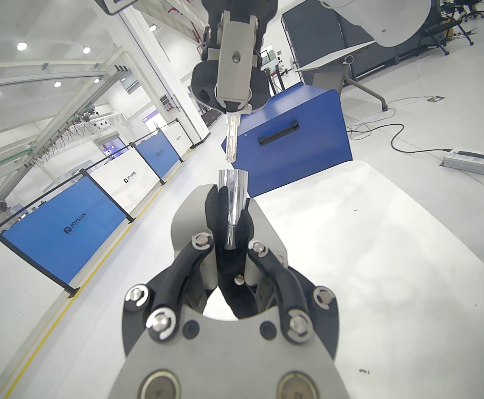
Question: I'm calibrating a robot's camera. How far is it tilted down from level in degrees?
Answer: approx. 27°

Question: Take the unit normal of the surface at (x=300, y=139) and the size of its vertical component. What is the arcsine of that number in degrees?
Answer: approx. 0°

